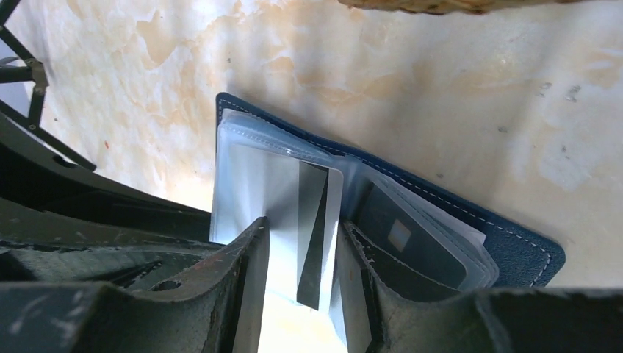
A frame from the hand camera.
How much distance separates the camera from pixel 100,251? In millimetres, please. 114 mm
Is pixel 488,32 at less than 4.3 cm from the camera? no
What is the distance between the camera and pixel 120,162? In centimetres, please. 29.7 cm
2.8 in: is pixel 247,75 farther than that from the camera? yes
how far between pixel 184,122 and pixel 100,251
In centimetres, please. 11.3 cm
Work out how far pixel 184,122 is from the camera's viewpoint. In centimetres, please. 20.8 cm
